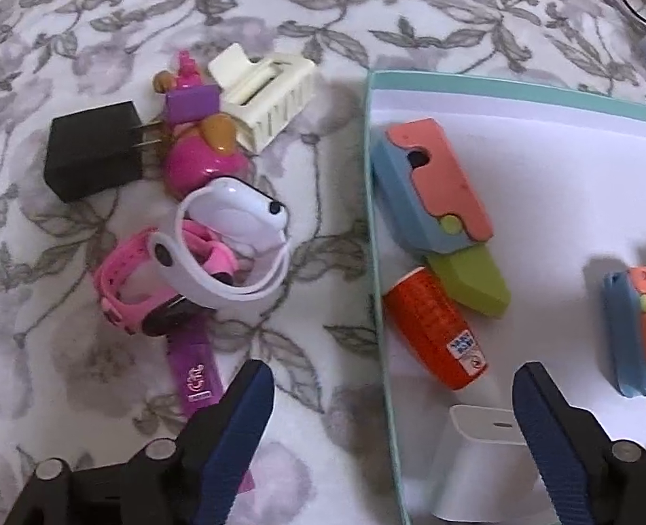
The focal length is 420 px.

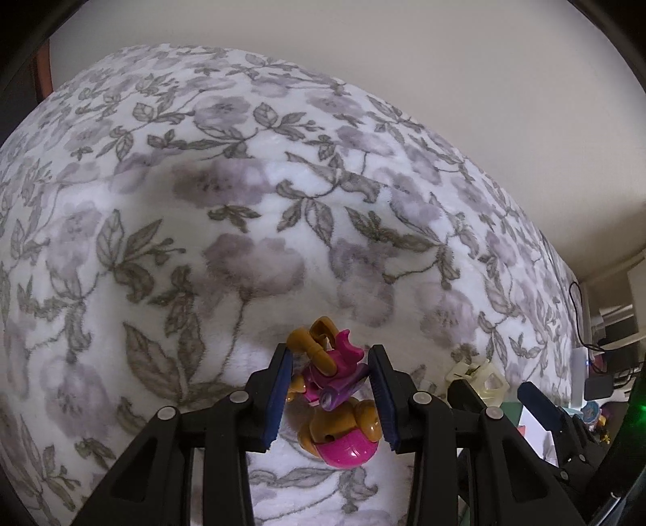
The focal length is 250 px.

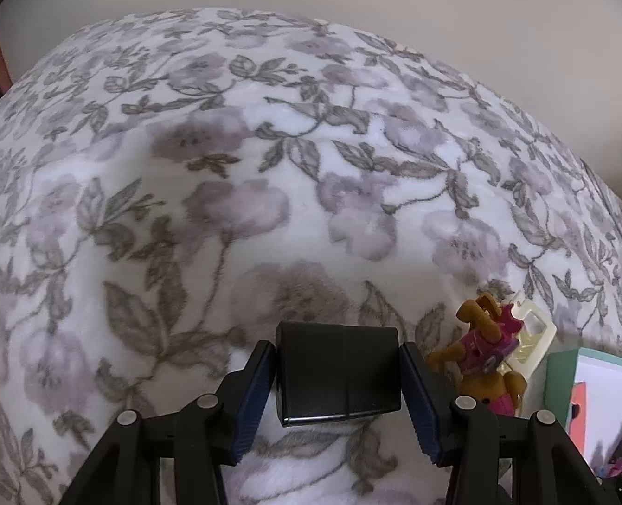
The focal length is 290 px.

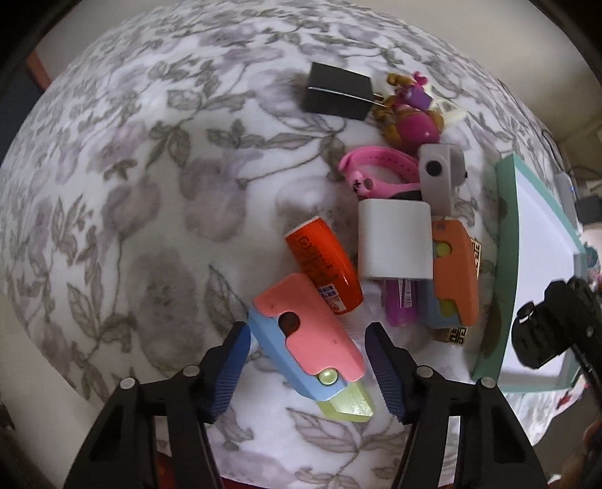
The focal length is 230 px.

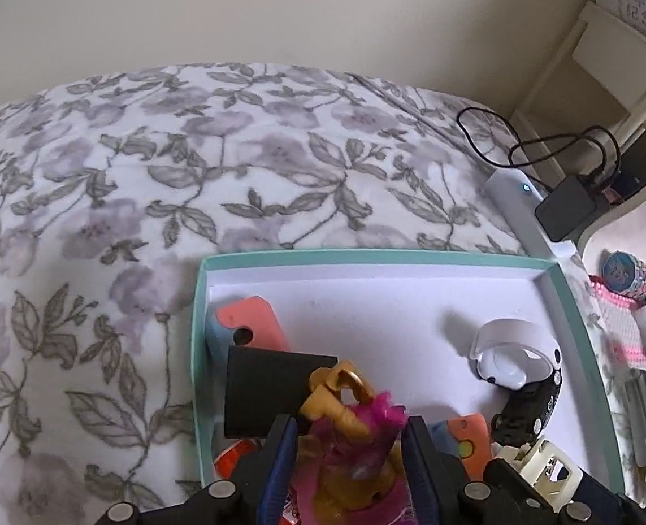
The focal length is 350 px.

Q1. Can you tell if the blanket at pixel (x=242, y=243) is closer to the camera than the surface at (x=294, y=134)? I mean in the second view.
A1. Yes.

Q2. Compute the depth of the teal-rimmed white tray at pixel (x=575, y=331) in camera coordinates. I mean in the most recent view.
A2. Approx. 9.3 in.

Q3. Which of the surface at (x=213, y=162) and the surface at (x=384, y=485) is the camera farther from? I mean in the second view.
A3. The surface at (x=213, y=162).

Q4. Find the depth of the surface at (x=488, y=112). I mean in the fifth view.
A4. Approx. 18.5 in.

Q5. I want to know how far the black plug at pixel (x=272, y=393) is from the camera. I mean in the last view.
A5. Approx. 5.5 in.

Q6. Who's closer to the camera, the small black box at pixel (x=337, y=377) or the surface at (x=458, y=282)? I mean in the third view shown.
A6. The small black box at pixel (x=337, y=377).

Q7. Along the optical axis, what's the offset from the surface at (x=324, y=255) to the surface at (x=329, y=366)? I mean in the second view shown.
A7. Approx. -2.6 in.

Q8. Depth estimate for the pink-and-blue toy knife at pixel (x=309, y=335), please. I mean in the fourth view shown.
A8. Approx. 4.4 in.

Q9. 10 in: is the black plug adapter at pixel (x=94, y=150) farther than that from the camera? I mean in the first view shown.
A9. No.

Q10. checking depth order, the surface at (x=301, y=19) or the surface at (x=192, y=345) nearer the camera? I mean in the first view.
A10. The surface at (x=192, y=345).

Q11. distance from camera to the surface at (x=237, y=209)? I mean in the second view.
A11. Approx. 6.3 in.

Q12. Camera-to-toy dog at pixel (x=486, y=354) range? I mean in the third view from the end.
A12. Approx. 4.5 in.

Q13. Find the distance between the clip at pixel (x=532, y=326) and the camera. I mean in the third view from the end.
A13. Approx. 5.3 in.

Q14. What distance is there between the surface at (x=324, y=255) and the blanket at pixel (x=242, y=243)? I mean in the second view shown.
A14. Approx. 2.2 in.

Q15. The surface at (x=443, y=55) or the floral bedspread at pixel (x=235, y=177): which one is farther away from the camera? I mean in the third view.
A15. The surface at (x=443, y=55).

